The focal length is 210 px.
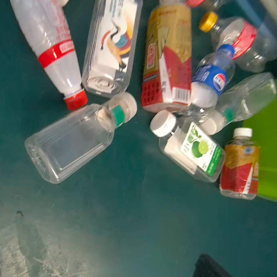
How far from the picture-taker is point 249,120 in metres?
0.507

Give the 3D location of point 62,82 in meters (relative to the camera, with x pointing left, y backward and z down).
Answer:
(0.100, -0.253, -0.067)

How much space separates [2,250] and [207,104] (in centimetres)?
36.7

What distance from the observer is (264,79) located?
1.460ft

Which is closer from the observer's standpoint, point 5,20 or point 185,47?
point 5,20

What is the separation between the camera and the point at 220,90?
15.03 inches

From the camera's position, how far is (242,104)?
1.411 feet

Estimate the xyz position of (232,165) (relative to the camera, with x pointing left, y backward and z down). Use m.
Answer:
(-0.175, -0.448, 0.050)

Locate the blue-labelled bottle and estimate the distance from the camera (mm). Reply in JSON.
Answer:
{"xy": [210, 77], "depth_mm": 372}

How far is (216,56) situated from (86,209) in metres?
0.326

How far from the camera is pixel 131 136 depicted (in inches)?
13.98

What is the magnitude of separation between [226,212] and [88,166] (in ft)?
1.150

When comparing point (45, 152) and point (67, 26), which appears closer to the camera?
point (45, 152)

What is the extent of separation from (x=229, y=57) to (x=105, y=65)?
0.255m

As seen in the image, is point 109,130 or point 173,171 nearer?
point 109,130

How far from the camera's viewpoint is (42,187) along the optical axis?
26.7 centimetres

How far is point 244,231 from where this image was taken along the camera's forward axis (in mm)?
549

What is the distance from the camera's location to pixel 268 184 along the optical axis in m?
0.462
